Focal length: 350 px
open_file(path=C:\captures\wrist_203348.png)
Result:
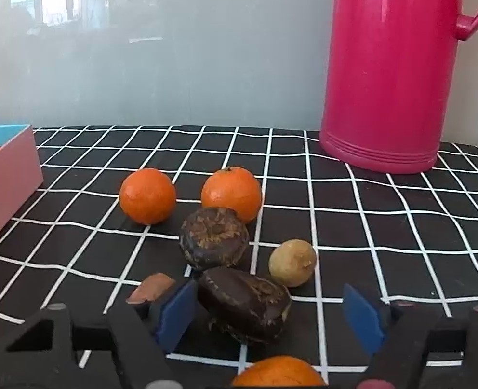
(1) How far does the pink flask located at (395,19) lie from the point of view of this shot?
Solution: 0.264 m
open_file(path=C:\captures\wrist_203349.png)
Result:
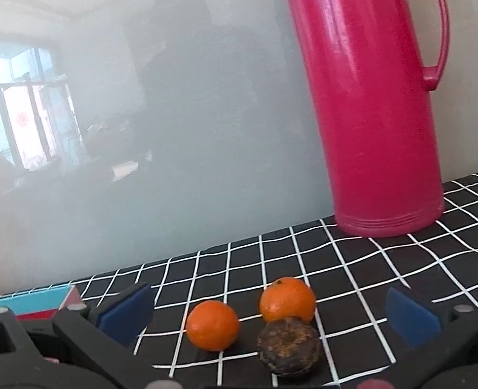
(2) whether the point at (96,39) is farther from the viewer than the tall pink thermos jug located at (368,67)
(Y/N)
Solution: Y
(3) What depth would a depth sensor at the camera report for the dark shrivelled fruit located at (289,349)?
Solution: 0.207 m
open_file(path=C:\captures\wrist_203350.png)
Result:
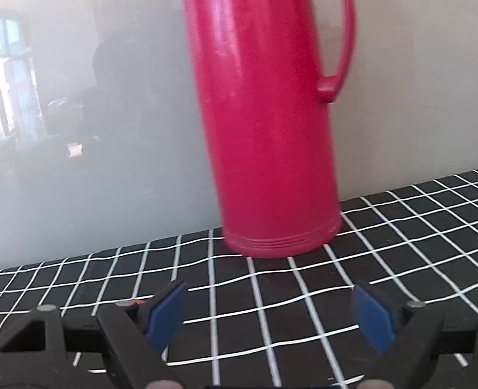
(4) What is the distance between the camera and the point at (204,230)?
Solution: 0.464 m
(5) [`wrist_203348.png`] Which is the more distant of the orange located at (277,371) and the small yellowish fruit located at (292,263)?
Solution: the small yellowish fruit
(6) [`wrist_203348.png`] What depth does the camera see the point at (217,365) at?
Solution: 0.154 m
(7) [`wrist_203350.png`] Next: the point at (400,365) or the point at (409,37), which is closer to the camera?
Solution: the point at (400,365)
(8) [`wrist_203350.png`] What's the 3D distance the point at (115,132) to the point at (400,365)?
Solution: 0.423 m
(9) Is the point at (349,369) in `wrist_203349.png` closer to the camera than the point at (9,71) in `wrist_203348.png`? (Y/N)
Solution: Y
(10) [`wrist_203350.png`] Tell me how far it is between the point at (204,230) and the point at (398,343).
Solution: 0.404 m
